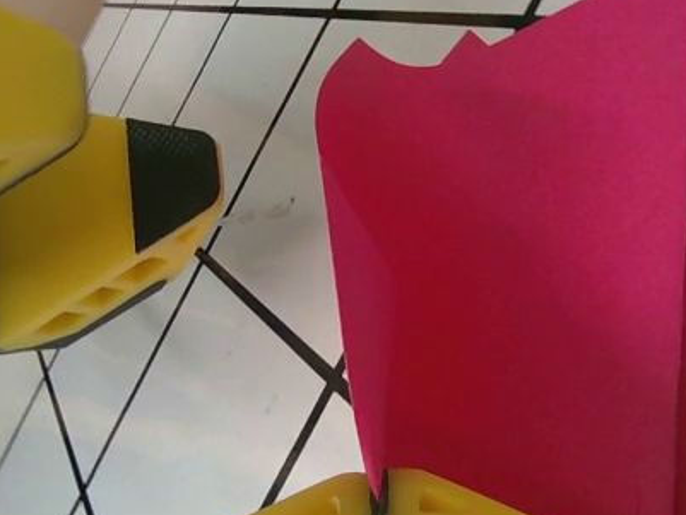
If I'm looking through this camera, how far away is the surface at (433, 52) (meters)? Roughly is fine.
0.19 meters.
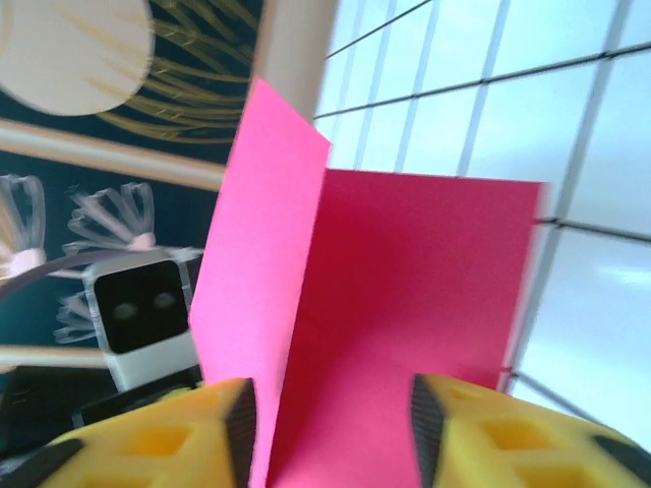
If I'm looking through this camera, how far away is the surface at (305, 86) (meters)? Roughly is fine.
0.72 meters.
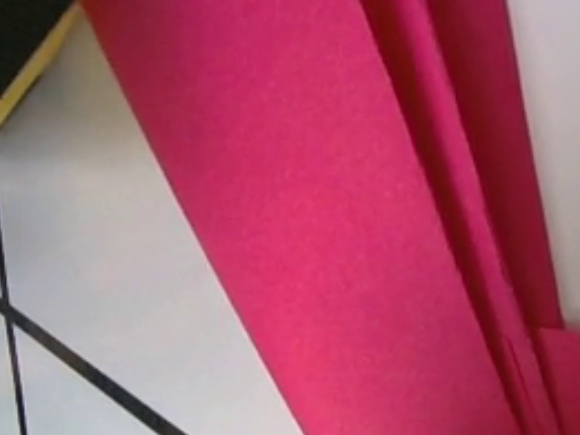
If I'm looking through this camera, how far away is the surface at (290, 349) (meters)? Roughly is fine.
0.10 meters.
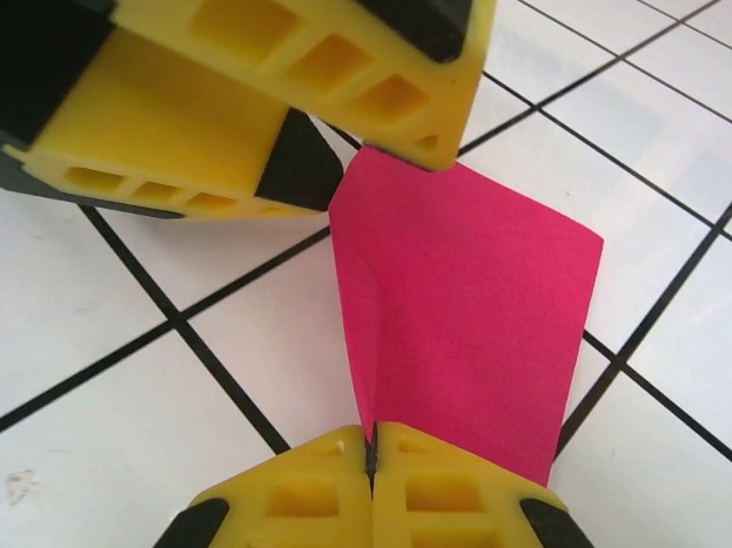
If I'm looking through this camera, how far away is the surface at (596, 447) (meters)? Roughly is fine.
0.13 meters.
